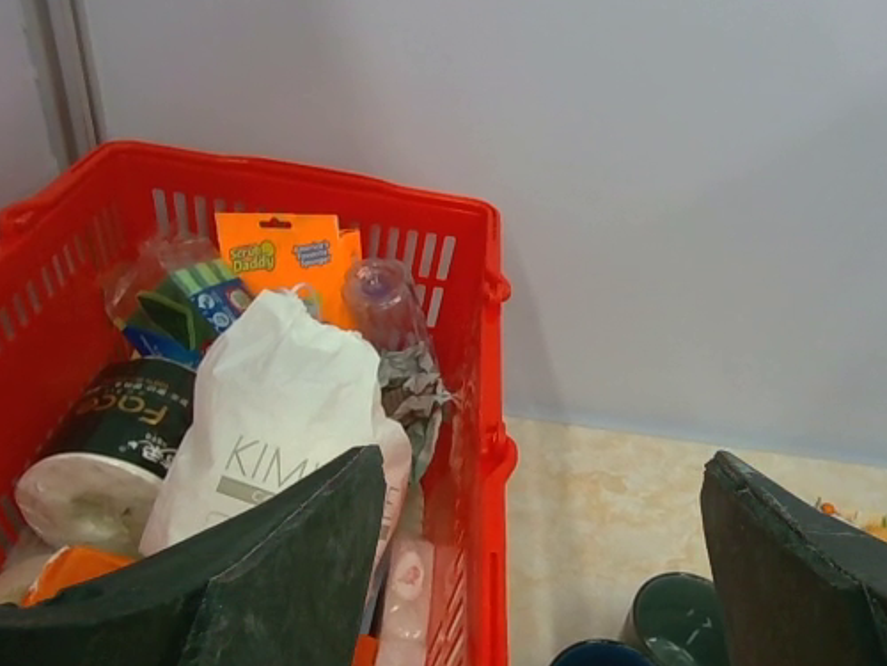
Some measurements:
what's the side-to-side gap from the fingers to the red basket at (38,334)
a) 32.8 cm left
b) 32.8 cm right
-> a) 32.8 cm left
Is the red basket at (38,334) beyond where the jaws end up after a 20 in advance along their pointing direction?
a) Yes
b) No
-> b) No
